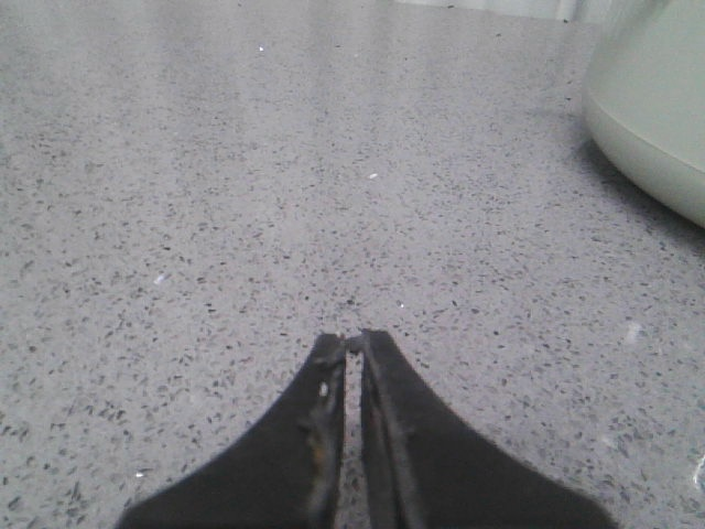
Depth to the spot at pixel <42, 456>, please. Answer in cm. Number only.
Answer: 14.0
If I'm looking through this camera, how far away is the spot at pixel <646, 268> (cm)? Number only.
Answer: 22.6
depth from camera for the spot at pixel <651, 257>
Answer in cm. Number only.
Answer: 23.3
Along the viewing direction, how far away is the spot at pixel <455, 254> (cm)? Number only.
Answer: 22.3
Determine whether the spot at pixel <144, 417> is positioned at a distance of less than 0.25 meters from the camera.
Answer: Yes
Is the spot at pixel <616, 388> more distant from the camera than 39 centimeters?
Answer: No
